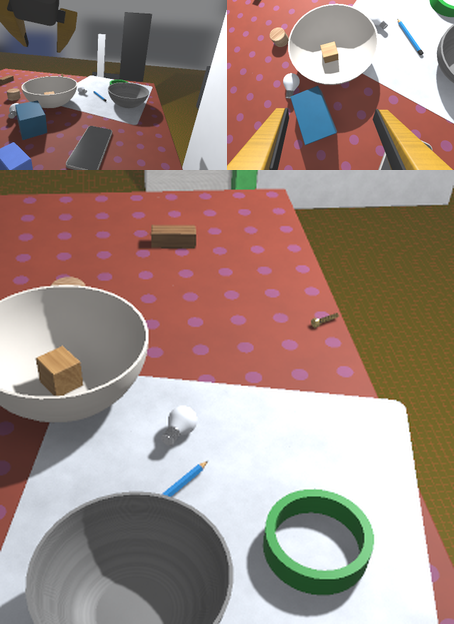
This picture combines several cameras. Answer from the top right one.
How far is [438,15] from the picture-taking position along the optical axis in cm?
37.6

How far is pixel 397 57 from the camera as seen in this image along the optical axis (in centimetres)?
35.2

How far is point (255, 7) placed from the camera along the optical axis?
0.394m

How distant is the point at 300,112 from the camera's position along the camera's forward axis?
0.268 metres

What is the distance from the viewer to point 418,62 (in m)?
0.349

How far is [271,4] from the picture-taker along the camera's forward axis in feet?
1.296

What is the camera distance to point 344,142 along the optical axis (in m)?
0.310

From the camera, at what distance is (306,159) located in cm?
30.2

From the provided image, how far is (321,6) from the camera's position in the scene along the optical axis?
11.92 inches
